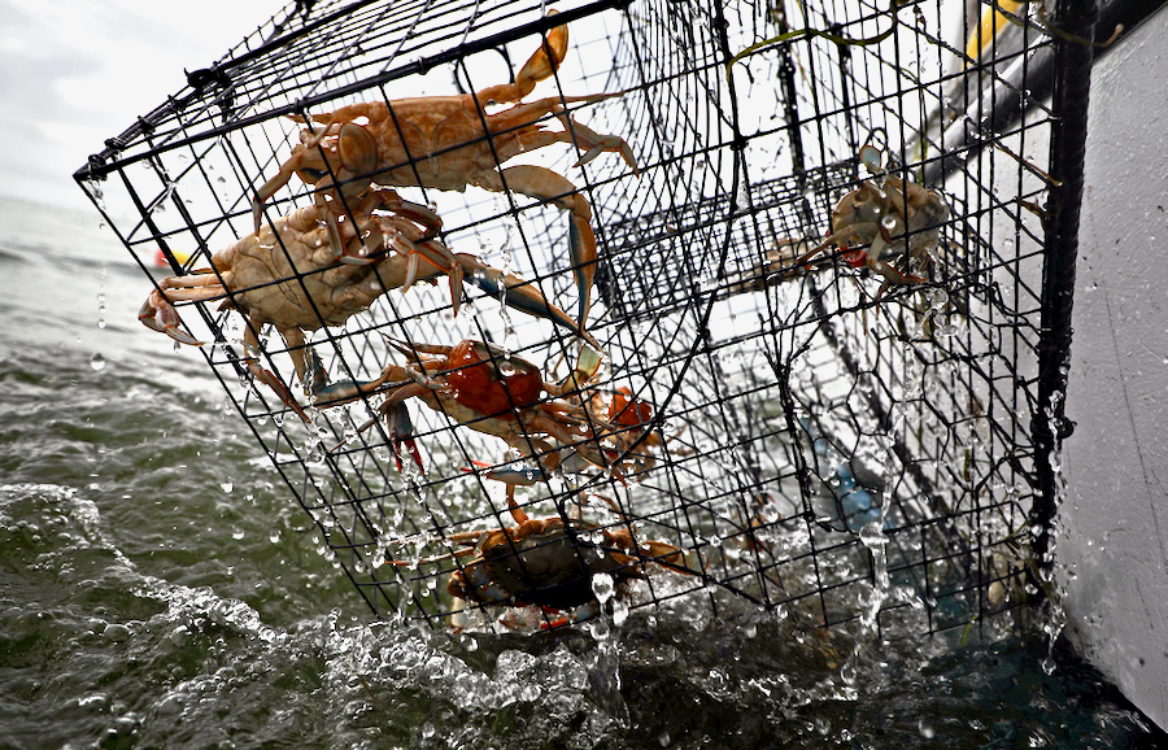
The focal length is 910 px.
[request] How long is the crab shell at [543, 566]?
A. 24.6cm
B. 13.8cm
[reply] B
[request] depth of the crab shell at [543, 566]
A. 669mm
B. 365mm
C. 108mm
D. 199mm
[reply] A
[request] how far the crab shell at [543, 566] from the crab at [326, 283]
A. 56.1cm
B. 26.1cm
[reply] B
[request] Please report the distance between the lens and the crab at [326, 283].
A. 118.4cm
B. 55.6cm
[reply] B
